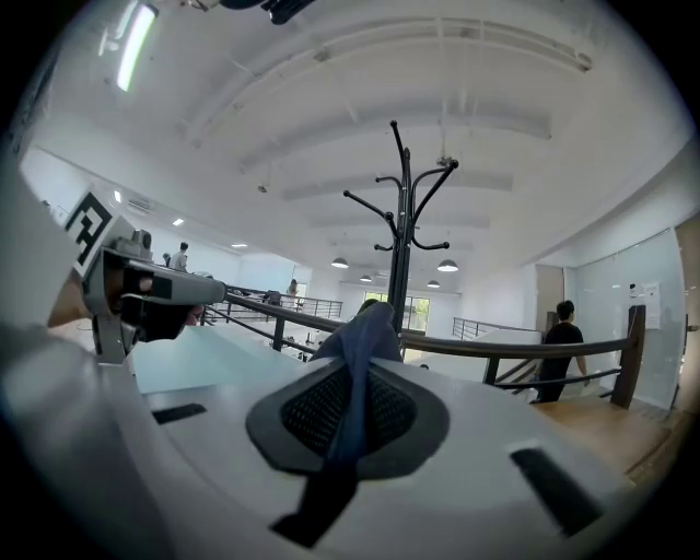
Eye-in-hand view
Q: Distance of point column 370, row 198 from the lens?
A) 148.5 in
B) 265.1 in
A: A)
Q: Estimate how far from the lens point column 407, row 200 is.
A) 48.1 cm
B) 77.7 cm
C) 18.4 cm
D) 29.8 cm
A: A)
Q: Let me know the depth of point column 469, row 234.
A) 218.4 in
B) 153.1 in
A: B)
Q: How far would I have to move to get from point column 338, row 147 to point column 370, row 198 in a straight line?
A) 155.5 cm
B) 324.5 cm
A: A)
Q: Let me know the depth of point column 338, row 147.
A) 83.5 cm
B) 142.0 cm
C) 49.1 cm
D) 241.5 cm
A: D)
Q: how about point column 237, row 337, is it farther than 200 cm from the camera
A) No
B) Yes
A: A)
